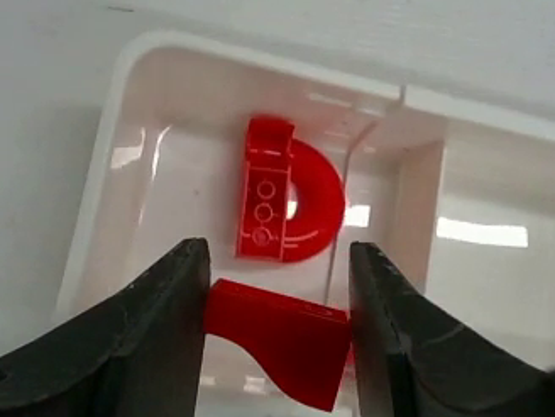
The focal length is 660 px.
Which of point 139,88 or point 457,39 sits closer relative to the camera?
point 139,88

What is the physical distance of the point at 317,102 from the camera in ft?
0.684

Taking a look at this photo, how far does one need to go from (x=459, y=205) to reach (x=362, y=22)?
0.082 metres

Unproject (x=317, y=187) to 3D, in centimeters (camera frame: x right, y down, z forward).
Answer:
(1.5, -0.8, 23.7)

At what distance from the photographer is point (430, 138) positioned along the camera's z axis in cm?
21.7

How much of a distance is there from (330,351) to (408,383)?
0.077 metres

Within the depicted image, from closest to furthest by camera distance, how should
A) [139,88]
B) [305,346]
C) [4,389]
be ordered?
[4,389] → [305,346] → [139,88]

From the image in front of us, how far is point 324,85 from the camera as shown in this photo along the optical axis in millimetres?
196

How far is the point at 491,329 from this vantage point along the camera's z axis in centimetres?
25.0

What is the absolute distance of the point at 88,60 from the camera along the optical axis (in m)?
0.243

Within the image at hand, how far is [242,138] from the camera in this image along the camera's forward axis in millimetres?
245

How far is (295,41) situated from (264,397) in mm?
134

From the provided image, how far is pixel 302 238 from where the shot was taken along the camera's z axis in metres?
0.231

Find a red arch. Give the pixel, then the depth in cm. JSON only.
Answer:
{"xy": [278, 192], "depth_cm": 22.9}

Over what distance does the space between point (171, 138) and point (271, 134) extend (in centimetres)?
3.9

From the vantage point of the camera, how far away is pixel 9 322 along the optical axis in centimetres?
22.8

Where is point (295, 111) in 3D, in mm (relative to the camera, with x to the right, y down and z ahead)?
(6, -32, 220)

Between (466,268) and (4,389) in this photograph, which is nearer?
(4,389)
